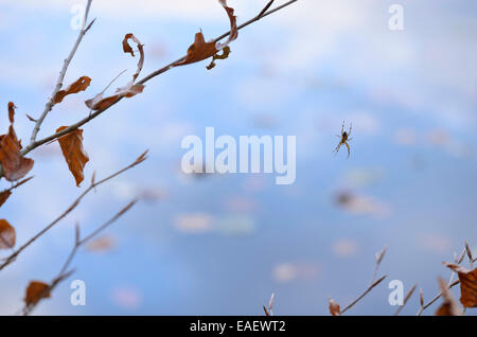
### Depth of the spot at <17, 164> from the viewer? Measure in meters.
The spot at <17, 164> sits about 0.52 meters away.

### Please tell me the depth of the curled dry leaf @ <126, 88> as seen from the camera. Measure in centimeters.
Looks like 54 centimeters.

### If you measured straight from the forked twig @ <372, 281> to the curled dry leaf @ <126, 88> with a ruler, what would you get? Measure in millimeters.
Looks like 235 millimeters.

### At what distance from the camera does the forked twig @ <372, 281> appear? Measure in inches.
It's about 22 inches away.

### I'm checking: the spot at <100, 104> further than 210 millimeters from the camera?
Yes.

